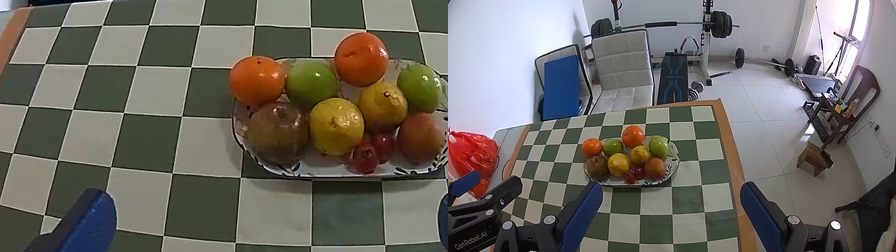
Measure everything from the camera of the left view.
(1) I'm about to grab the brown pomegranate seen at (277, 132). How wide is it?
Solution: 0.065 meters.
(2) How far off is the reddish orange fruit seen at (422, 136) from whoever took this picture?
Solution: 0.394 meters.
(3) What's the distance from my viewpoint to the brown pomegranate seen at (277, 132)?
Solution: 0.396 meters.
